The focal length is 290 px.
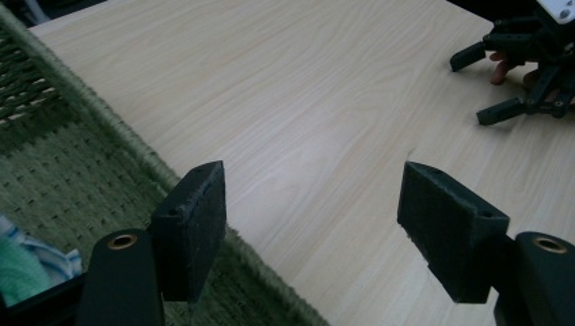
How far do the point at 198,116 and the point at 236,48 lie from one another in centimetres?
11.9

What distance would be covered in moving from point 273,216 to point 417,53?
31.4 cm

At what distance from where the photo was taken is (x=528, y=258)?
0.06 meters

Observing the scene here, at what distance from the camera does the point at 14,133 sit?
258 millimetres

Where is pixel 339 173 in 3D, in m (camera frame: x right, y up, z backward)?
(0.051, -0.010, -0.280)

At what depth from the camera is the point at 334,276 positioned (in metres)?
0.23

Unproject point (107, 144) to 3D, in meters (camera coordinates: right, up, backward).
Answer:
(-0.159, 0.016, -0.261)

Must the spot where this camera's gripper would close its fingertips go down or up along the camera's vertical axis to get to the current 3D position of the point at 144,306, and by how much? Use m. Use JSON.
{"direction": "down", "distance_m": 0.018}

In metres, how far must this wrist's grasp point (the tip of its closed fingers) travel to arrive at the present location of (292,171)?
0.16

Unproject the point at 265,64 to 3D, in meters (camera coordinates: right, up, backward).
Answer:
(-0.025, 0.118, -0.354)

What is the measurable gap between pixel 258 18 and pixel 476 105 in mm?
305

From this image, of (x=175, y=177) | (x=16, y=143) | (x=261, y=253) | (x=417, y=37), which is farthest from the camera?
(x=417, y=37)

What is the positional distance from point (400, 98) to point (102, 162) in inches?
12.57

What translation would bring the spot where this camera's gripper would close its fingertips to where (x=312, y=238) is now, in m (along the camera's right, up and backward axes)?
(0.011, -0.056, -0.130)

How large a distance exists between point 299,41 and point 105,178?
0.28 m

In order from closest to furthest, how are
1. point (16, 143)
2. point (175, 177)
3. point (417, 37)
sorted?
point (175, 177) → point (16, 143) → point (417, 37)

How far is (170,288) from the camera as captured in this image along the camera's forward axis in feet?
0.23

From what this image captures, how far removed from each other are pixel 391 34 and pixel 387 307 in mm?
363

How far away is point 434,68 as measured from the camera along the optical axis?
388mm

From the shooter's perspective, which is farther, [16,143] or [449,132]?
[449,132]

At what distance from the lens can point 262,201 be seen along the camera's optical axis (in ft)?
0.84

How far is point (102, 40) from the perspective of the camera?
34.6 centimetres

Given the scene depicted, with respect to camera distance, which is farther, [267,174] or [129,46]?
[129,46]

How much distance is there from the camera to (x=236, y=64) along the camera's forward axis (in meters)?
0.35

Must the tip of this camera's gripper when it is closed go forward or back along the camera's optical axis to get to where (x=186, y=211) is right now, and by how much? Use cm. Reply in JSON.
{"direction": "back", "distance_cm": 4.3}

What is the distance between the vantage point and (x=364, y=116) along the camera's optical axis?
0.33 metres
